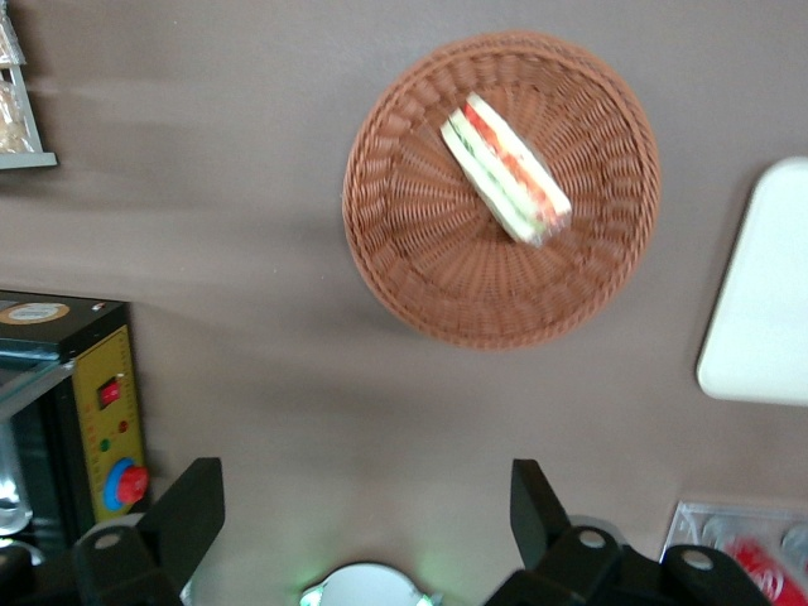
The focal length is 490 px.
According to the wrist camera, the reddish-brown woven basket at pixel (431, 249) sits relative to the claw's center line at two inches up.
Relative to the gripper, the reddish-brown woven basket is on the right.
